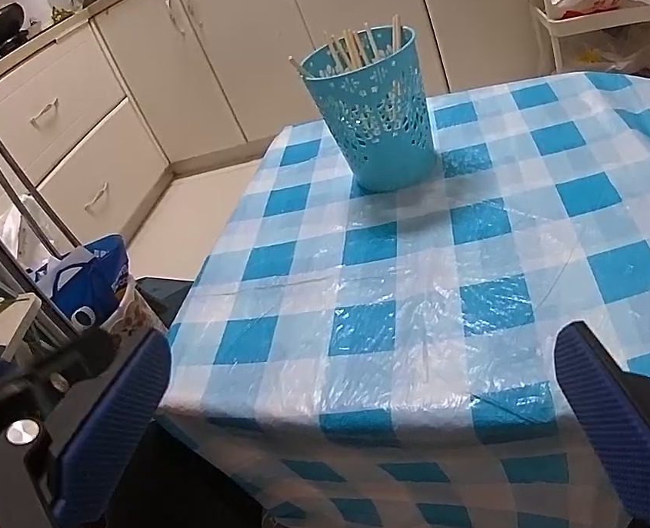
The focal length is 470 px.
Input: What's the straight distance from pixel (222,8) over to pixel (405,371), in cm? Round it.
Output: Estimated: 137 cm.
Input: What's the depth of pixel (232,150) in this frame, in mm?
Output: Depth: 1724 mm.
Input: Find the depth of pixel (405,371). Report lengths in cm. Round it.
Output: 36 cm or so.
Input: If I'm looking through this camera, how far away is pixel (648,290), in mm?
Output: 306 mm.
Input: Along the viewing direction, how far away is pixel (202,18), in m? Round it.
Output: 1.36 m or so.
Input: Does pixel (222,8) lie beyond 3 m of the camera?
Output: no
